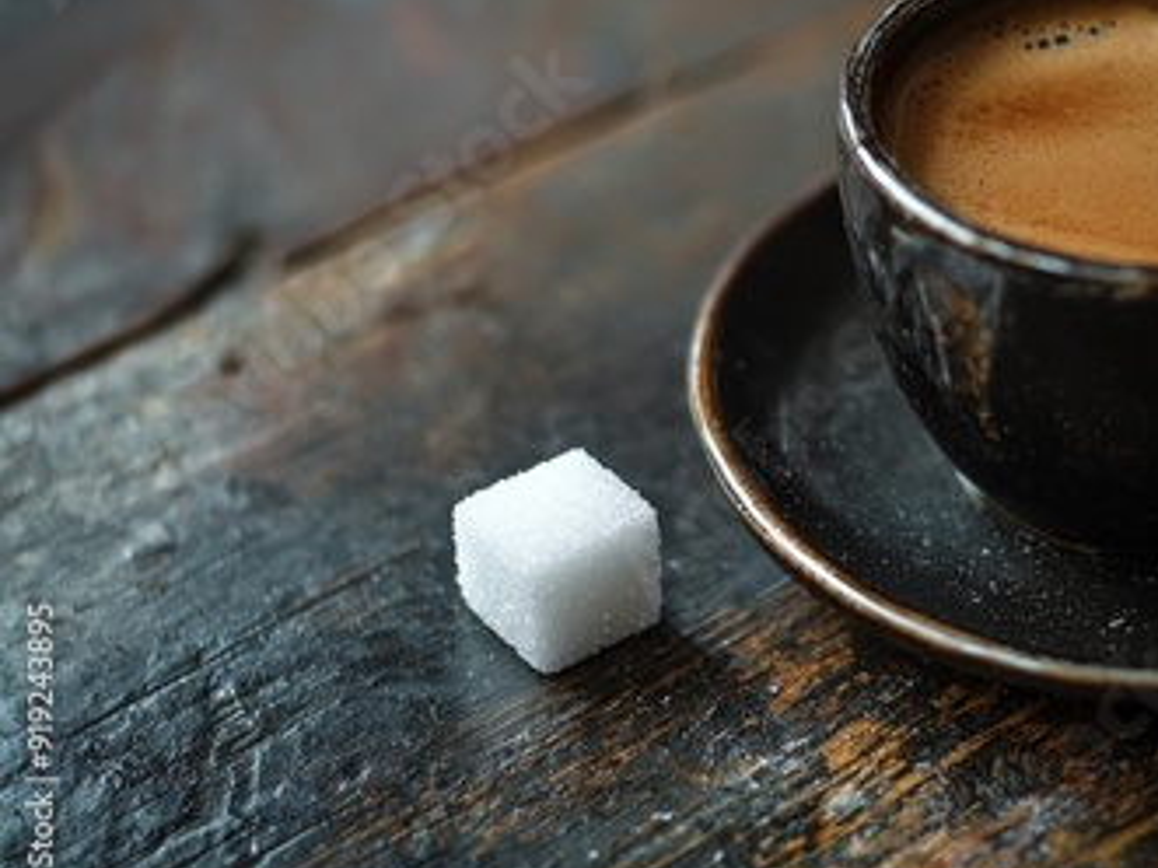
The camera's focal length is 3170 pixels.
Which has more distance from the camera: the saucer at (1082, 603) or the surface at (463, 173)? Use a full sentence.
Seen from the camera, of the surface at (463, 173) and the saucer at (1082, 603) the further one is the surface at (463, 173).
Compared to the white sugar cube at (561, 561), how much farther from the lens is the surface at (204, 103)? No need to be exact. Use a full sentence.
How much farther the surface at (204, 103) is than the white sugar cube at (561, 561) from the camera: 4 in.
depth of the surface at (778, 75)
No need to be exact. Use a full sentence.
From the lens, the surface at (778, 75) is about 18 in away.
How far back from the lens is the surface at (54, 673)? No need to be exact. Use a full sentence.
From the viewpoint of this photo, the surface at (54, 673) is 14 in away.
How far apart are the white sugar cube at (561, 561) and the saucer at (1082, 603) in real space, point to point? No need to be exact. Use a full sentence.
Between the white sugar cube at (561, 561) and the saucer at (1082, 603), the distance is 2 in.
